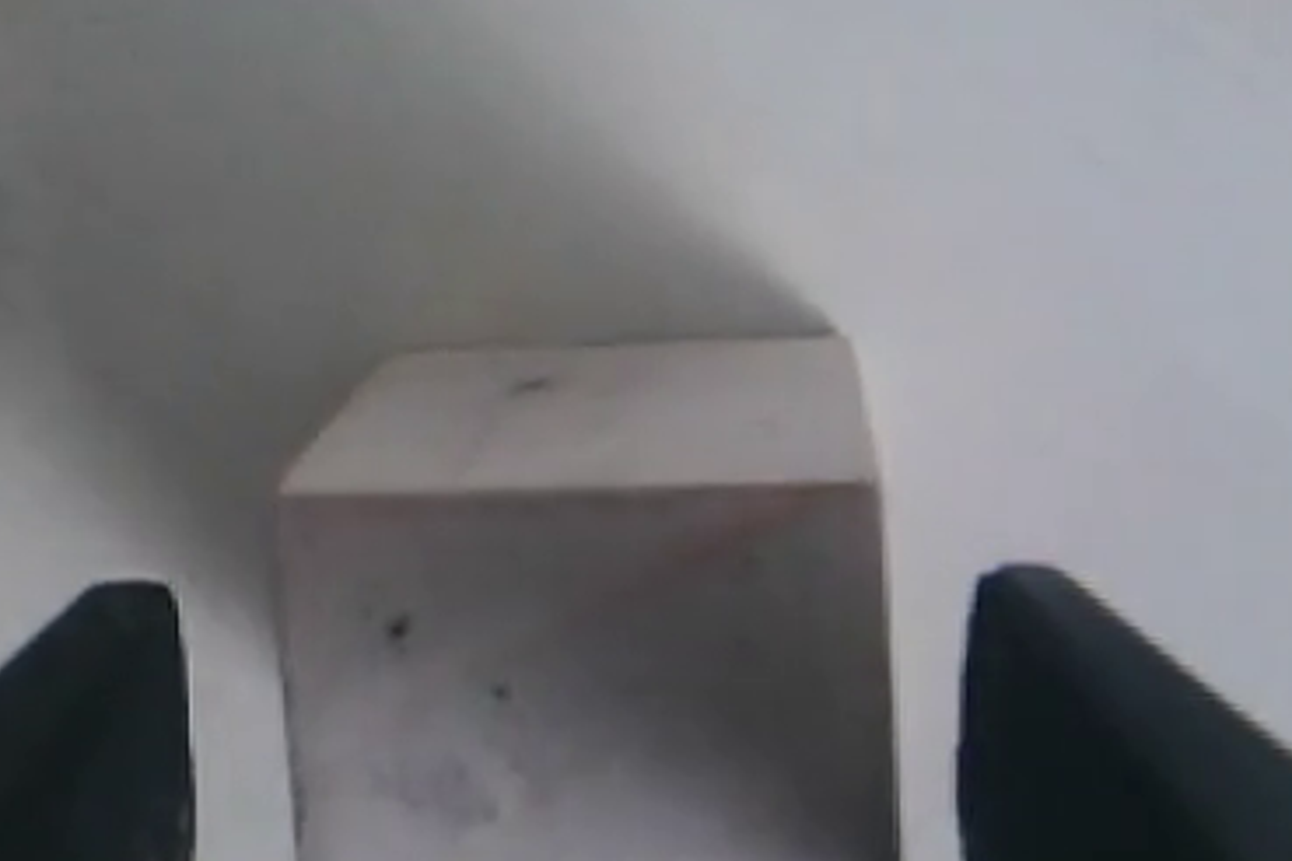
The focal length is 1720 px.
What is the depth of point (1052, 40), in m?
0.141
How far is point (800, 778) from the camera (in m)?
0.110
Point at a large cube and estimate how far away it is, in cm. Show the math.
Pixel: (586, 586)
Edge pixels: (287, 716), (888, 683)
Size in pixels = sqrt((888 - 287)^2 + (716 - 683)^2) = 602 px
Real size ≈ 3.9 cm
Distance from the camera = focal length * real size / size in pixels = 1720 * 3.9 / 602 = 11.1 cm
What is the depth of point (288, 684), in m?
0.114
